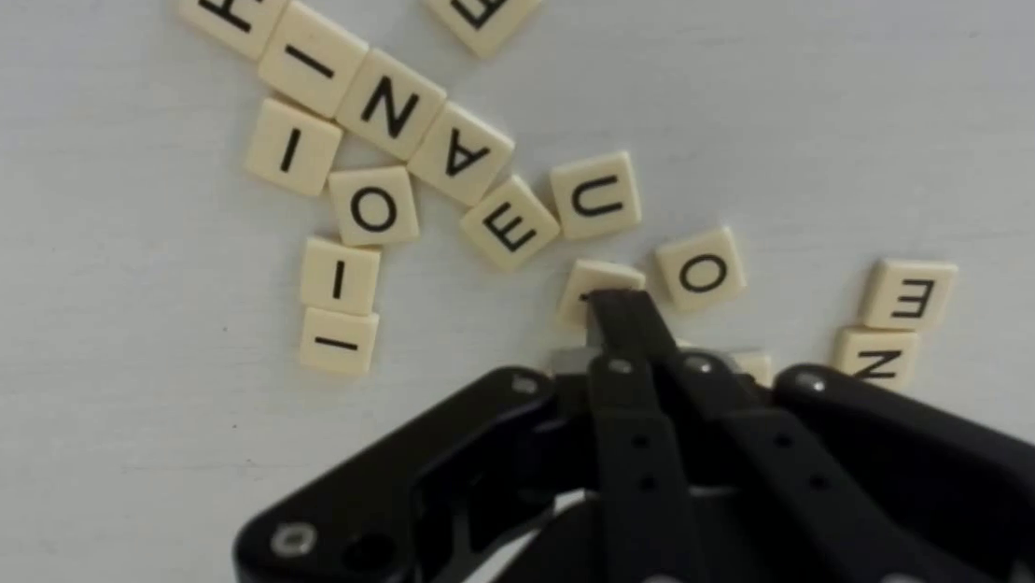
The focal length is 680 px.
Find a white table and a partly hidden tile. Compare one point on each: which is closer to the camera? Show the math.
White table: pixel (68, 451), depth ~ 20.1 cm
Partly hidden tile: pixel (606, 279), depth ~ 17.1 cm
Compare the depths: 17.1 < 20.1
Closer to the camera: partly hidden tile
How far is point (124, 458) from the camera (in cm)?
20.2
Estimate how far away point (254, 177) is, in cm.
16.2
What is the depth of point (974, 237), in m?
0.169
